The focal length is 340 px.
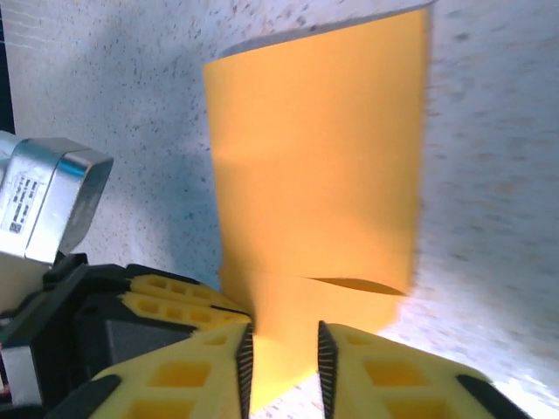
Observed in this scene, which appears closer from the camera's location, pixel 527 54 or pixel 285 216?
pixel 527 54

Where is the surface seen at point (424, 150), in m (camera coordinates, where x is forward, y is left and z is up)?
(0.109, -0.046, 0.020)

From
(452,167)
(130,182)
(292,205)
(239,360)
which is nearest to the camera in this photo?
(239,360)

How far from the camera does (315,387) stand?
0.153m

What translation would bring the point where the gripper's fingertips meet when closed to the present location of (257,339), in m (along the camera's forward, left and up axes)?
(0.082, 0.013, -0.030)

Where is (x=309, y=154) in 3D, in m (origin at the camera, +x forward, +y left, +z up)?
(0.141, -0.012, 0.024)

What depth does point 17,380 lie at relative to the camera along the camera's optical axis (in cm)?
11.1

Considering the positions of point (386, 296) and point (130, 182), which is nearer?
point (386, 296)

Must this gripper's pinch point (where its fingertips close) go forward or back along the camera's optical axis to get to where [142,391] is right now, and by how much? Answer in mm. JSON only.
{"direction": "back", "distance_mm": 35}

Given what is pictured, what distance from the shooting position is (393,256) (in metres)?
0.120

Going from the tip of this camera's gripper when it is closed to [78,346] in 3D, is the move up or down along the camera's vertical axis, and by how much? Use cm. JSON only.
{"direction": "down", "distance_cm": 1.8}

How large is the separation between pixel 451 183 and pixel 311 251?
6.2 cm

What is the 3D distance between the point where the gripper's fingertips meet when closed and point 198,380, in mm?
31

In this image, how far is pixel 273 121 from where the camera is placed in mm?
153

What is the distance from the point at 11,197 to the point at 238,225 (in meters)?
0.095

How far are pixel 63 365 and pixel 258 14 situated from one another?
0.166 m

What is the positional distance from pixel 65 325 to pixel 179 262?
0.095 metres

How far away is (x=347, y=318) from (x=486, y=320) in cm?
5.0

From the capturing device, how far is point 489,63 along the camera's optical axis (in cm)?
9.4

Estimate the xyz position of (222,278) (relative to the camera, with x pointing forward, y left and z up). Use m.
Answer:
(0.192, 0.033, -0.036)

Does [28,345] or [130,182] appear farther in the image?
[130,182]

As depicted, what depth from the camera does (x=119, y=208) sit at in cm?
28.7

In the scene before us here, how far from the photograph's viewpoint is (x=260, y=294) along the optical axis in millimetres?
170

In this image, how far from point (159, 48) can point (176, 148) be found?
0.066 metres

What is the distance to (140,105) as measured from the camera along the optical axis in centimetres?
24.1

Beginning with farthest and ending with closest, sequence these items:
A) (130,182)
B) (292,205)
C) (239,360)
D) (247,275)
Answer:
(130,182), (247,275), (292,205), (239,360)

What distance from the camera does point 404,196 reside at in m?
0.115
